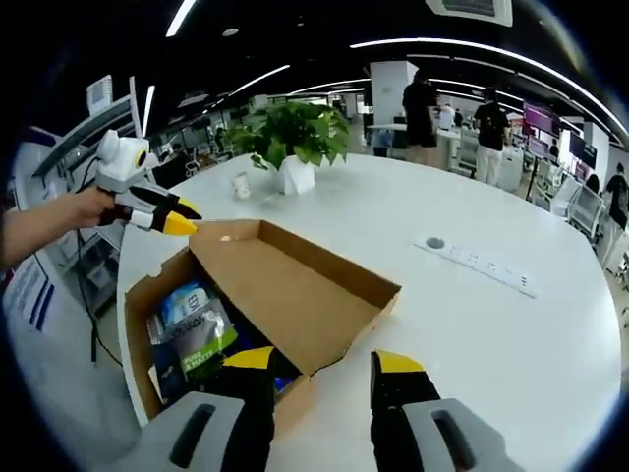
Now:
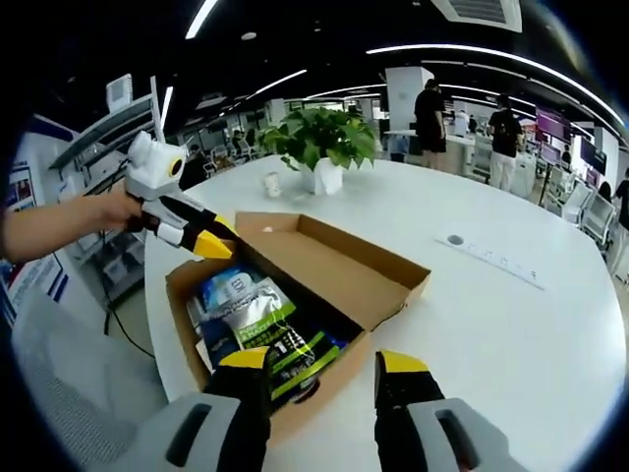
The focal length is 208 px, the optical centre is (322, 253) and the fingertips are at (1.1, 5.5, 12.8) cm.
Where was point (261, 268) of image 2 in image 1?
[215, 286]
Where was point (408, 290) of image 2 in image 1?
[374, 311]
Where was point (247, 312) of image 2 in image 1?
[193, 337]
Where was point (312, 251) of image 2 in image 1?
[271, 262]
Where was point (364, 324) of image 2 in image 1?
[302, 368]
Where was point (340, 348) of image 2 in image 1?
[279, 389]
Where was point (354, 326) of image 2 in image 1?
[293, 367]
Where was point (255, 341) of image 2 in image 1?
[198, 372]
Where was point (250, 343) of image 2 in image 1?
[192, 373]
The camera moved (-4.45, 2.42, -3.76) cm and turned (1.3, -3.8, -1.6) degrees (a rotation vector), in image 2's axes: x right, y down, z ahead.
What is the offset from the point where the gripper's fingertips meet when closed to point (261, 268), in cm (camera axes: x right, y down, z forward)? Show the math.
Match in image 1: (215, 286)
Lens distortion: too large to triangulate
Depth by eye ≈ 30.6 cm
Right of the camera ≈ -9.2 cm
Down from the camera ≈ 2.3 cm
From the fingertips = (right, down, depth) − fingertips = (-9.2, 2.3, 30.6) − (1.1, 5.5, 12.8) = (-10.3, -3.2, 17.8) cm
Is that point where the fingertips would close? no
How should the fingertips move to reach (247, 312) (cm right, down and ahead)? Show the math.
Match in image 1: (193, 337)
Lens distortion: too large to triangulate
Depth by eye ≈ 22.9 cm
Right of the camera ≈ -9.0 cm
Down from the camera ≈ 7.0 cm
From the fingertips = (right, down, depth) − fingertips = (-9.0, 7.0, 22.9) − (1.1, 5.5, 12.8) = (-10.1, 1.5, 10.1) cm
Is that point where the fingertips would close? no
